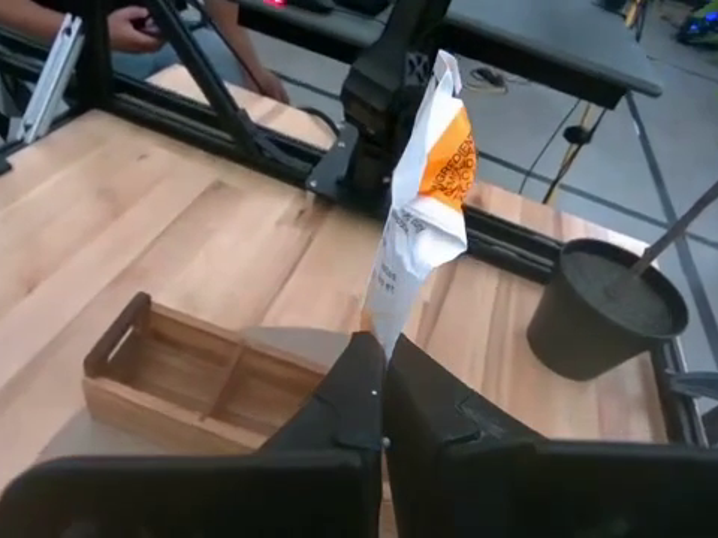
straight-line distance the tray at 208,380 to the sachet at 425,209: 12 inches
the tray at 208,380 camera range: 14 inches
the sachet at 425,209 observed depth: 4 inches
